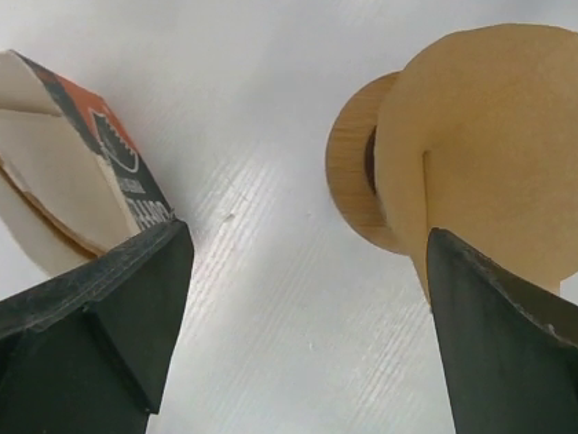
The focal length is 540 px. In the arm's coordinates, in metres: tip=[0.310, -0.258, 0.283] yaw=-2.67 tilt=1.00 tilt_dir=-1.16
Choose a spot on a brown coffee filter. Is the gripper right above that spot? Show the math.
Brown coffee filter: at (542, 159)
Going straight down, the gripper lands at: (291, 233)
Offset right in the picture ≈ 0.100 m
Offset up in the picture ≈ 0.031 m
Picture right, in the arm's axes = (cos(yaw), sin(yaw)) = (cos(-2.67), sin(-2.67)) = (-0.891, -0.454)
Picture up, in the arm's axes = (-sin(yaw), cos(yaw)) = (0.454, -0.891)
Move = offset right · picture right + offset up · picture up = 0.100 · (-0.891, -0.454) + 0.031 · (0.454, -0.891) = (-0.075, -0.073) m
Goal = tip + move = (0.310, -0.258) + (-0.075, -0.073) = (0.235, -0.331) m
Distance to move = √((-0.075)² + (-0.073)²) = 0.105 m
Lined up (within 0.02 m)? 0.105 ≥ 0.02, so no
